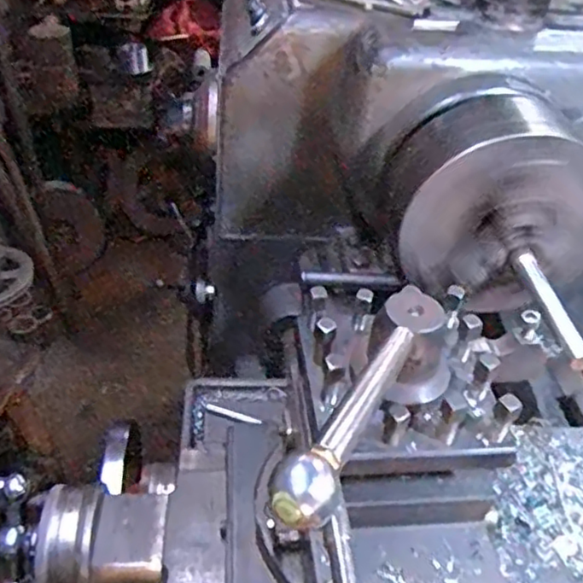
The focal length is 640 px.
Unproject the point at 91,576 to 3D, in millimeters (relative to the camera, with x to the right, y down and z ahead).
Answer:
(-162, 229, 525)

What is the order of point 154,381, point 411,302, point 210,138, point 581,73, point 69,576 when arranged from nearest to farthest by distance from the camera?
point 411,302
point 69,576
point 581,73
point 210,138
point 154,381

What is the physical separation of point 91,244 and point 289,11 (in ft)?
4.849

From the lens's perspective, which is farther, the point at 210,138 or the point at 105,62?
the point at 105,62

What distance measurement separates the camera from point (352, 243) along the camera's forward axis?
3.114 ft

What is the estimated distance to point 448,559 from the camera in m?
0.459

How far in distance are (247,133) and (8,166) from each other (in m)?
1.328

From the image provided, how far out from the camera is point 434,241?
0.670 m

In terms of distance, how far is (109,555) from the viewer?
0.536 metres

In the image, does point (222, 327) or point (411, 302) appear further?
point (222, 327)

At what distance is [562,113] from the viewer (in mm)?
761

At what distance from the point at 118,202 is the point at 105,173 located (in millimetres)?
110

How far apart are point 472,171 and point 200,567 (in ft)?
1.417

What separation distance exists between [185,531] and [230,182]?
529 mm

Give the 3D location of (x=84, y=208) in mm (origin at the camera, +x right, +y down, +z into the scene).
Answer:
(-697, -279, 2110)

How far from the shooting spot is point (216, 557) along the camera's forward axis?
54.0 centimetres

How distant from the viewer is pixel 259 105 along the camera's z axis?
851mm

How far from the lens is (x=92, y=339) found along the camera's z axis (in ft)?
6.334

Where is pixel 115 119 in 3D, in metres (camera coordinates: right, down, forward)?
(-0.588, -0.574, 2.086)

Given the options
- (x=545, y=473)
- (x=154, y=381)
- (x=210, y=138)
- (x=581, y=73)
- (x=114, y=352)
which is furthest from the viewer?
(x=114, y=352)

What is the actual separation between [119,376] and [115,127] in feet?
2.763

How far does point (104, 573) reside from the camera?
20.68 inches

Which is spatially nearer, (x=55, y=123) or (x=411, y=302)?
(x=411, y=302)
